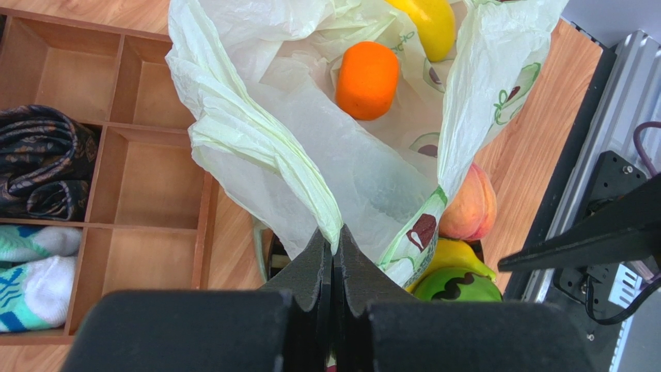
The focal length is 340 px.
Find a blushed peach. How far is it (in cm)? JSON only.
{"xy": [469, 205], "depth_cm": 28.7}
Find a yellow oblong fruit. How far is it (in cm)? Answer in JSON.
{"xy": [430, 23], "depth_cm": 34.8}
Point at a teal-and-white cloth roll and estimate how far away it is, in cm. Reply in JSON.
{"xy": [31, 271], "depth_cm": 23.2}
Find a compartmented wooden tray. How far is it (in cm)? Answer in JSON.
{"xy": [109, 124], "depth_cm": 27.5}
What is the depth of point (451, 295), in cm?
27.7
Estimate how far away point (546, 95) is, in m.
0.44
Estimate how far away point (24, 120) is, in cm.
24.6
